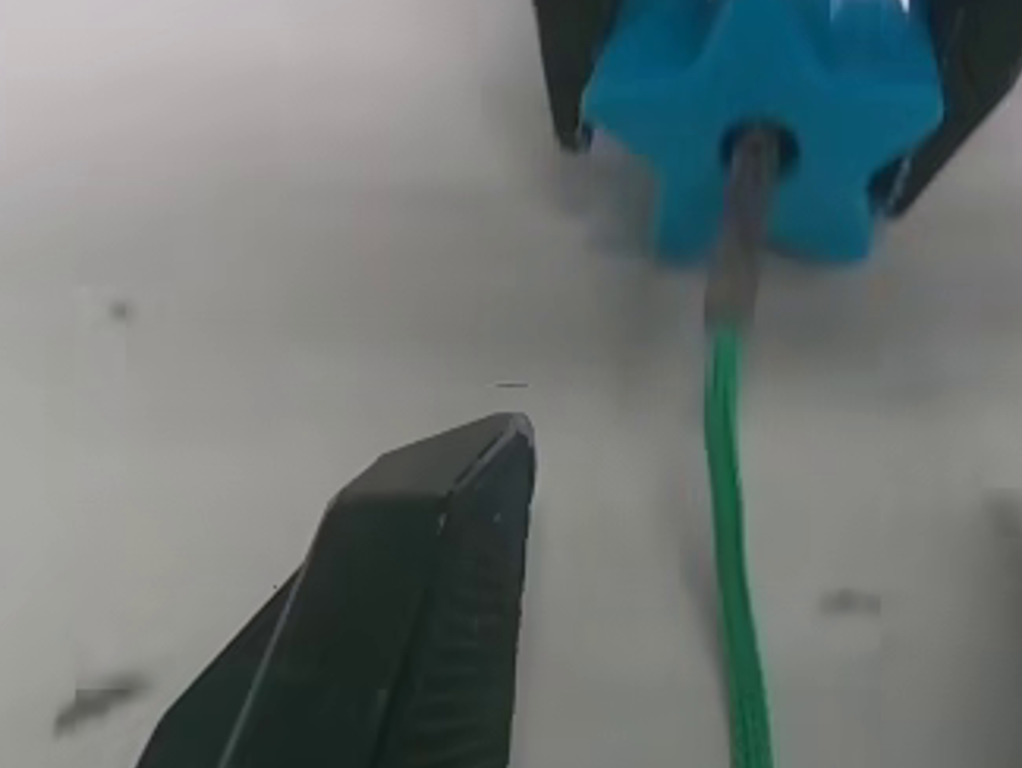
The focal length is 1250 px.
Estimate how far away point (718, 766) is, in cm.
9.5
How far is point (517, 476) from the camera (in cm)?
8.9
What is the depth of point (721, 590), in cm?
10.5
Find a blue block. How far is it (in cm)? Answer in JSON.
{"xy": [787, 23], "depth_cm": 10.9}
